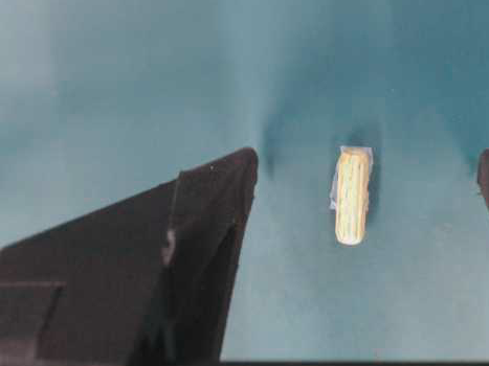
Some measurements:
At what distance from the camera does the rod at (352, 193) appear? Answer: 0.151m
